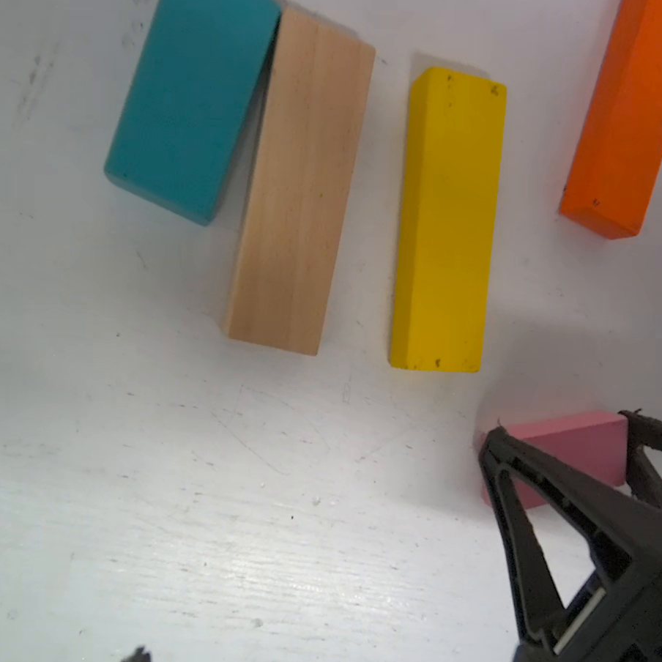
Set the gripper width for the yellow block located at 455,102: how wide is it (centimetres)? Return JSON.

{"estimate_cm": 3.2}

